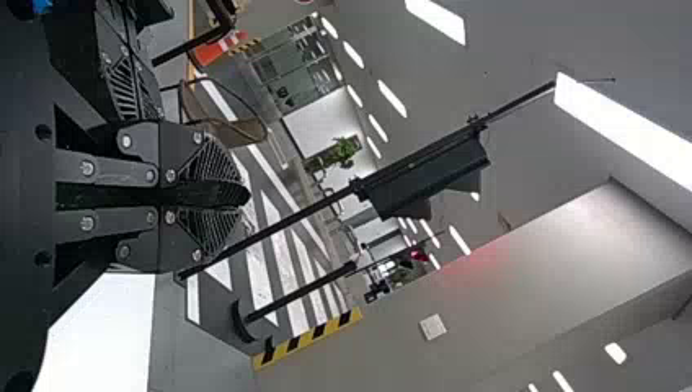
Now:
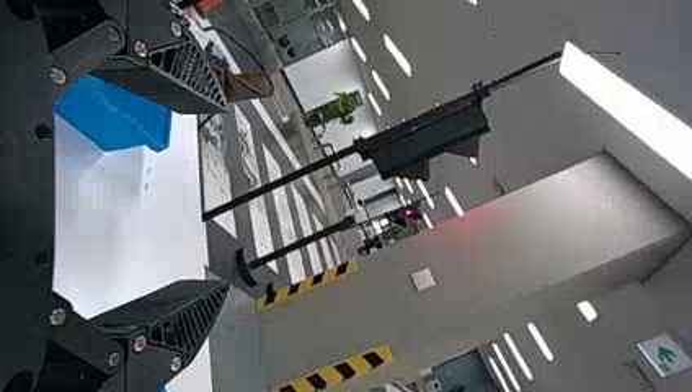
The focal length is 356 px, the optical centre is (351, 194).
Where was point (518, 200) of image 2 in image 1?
[527, 235]
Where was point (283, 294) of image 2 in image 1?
[282, 351]
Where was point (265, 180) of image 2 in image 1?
[263, 227]
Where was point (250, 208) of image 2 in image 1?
[247, 256]
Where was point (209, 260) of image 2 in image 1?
[200, 316]
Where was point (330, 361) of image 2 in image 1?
out of view
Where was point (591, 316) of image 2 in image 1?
[620, 358]
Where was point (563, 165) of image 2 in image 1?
[570, 196]
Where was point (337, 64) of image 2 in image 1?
[334, 111]
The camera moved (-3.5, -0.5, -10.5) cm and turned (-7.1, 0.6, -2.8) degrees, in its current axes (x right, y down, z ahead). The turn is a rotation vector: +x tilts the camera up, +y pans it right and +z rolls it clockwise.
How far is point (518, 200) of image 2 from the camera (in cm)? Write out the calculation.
Match in image 1: (527, 235)
Lens distortion: small
Corrected for the turn = (527, 235) rotated by (7.1, -0.6, 2.8) degrees = (520, 199)
Shift in x = 520 − 518 = 2 px, too small to triangulate
Depth by eye ≈ 244.1 cm
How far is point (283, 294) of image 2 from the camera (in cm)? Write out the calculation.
Match in image 1: (282, 351)
Lens distortion: small
Corrected for the turn = (282, 351) rotated by (7.1, -0.6, 2.8) degrees = (275, 298)
Shift in x = 275 − 283 = -8 px, too small to triangulate
Depth by eye ≈ 254.8 cm
